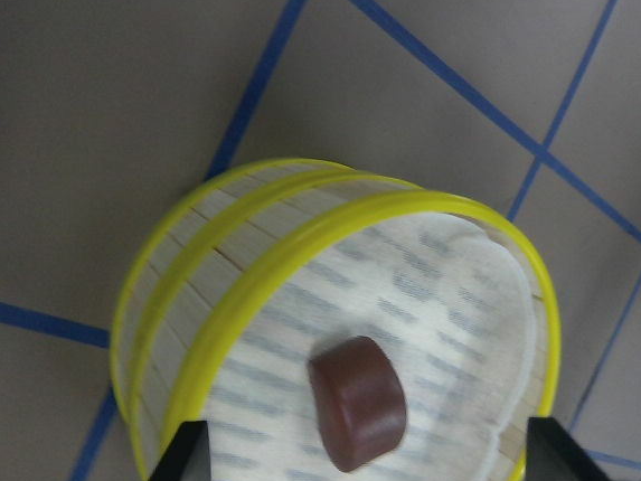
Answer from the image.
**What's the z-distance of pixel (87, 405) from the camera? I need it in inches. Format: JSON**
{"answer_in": 11.5}

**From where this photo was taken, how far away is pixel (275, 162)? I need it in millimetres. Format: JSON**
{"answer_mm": 295}

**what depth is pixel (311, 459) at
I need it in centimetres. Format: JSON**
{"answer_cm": 26.6}

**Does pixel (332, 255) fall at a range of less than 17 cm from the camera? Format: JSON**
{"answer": false}

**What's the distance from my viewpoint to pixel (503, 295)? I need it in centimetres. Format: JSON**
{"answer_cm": 29.7}

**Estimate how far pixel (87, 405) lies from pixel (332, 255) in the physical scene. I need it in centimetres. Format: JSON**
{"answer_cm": 17.0}

